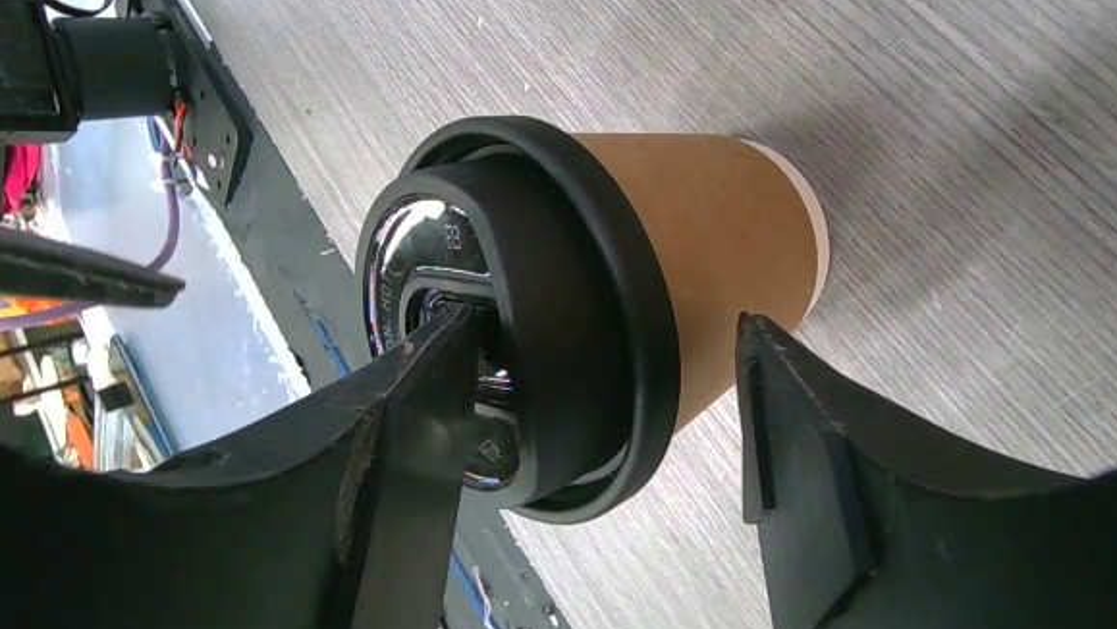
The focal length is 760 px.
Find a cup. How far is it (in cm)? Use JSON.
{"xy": [610, 257], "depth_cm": 13.3}
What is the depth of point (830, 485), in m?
0.084
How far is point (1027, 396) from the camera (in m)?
0.180
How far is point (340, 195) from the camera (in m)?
0.389
